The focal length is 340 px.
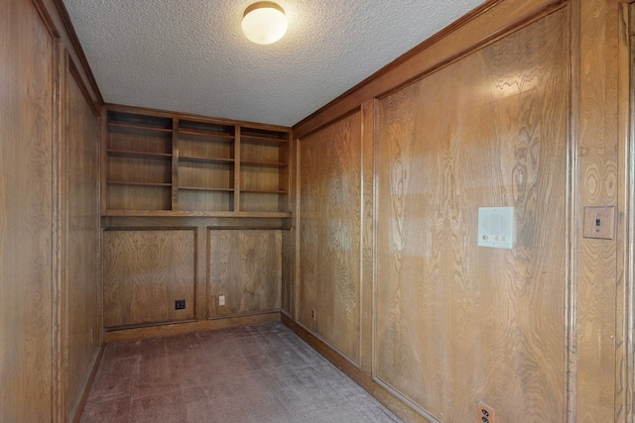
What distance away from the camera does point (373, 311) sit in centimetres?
244

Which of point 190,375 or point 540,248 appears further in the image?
point 190,375

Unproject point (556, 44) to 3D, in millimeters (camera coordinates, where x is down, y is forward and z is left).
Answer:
(-688, 1385, -979)

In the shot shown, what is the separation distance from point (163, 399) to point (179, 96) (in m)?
2.39

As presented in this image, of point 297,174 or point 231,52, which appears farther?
point 297,174

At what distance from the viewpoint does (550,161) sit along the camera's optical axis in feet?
4.60

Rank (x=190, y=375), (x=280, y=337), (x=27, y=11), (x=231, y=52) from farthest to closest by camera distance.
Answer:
1. (x=280, y=337)
2. (x=190, y=375)
3. (x=231, y=52)
4. (x=27, y=11)

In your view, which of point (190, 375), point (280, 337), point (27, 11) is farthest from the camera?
point (280, 337)

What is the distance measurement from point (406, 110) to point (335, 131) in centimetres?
94

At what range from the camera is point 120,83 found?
2.64 m

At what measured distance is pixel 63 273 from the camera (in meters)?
1.82

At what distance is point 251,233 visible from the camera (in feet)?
13.2

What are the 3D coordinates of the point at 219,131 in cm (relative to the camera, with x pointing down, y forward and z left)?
(-93, 389, 113)

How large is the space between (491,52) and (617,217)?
0.95 meters

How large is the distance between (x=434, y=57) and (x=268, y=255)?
288cm

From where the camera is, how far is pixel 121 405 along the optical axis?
2279 mm

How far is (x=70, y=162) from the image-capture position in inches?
80.1

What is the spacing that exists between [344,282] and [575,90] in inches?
80.4

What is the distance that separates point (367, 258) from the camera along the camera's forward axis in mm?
2529

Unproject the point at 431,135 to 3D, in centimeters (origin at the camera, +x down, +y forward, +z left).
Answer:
(-45, 200, -67)

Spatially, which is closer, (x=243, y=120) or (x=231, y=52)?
(x=231, y=52)

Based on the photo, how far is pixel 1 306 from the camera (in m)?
1.11

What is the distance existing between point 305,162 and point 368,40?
5.89ft
